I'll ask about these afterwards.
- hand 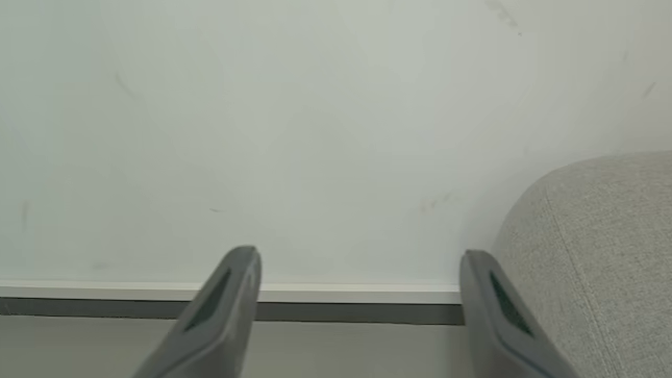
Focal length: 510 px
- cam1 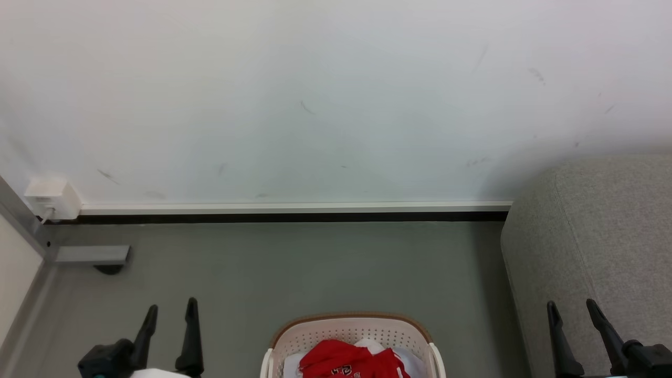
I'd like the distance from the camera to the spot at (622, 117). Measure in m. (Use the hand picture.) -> 0.551
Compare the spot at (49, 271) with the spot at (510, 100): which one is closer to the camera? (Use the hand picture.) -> spot at (510, 100)
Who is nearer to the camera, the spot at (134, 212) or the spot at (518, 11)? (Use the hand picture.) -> spot at (518, 11)
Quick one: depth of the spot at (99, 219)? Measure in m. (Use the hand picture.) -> 0.721
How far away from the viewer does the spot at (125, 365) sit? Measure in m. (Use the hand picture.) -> 0.723
